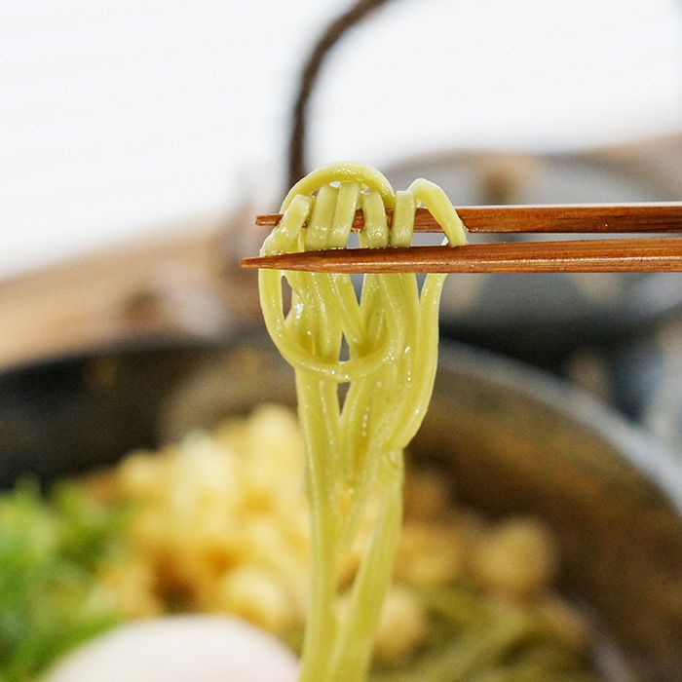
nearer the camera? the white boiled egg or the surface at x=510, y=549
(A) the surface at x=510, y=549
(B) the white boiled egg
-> B
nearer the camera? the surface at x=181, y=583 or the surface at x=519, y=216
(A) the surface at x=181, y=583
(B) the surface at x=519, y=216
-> B
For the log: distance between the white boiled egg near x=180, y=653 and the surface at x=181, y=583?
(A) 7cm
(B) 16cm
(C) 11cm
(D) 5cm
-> A
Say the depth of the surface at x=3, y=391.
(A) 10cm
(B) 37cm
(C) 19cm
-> B
